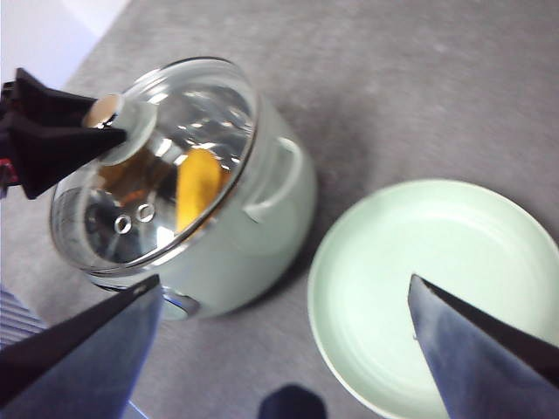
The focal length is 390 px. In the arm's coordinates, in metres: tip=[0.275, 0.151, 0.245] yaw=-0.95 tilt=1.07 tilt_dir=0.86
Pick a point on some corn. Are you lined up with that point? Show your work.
Corn: at (198, 186)
Spot straight below the gripper: (398, 407)
Offset right in the image ~ -0.158 m
Offset up in the image ~ 0.205 m
Image right, in the arm's axes = (cos(yaw), sin(yaw)) = (cos(-0.95), sin(-0.95)) = (0.582, -0.813)
Image up, in the arm's axes = (-sin(yaw), cos(yaw)) = (0.813, 0.582)
Move = offset right * image right + offset up * image up = -0.158 * (0.582, -0.813) + 0.205 * (0.813, 0.582) = (0.075, 0.248) m
Target = tip + move = (0.275, 0.151) + (0.075, 0.248) = (0.350, 0.399) m
Length of the move = sqrt(0.075**2 + 0.248**2) = 0.259 m
Lined up (within 0.02 m)? 0.259 >= 0.02, so no
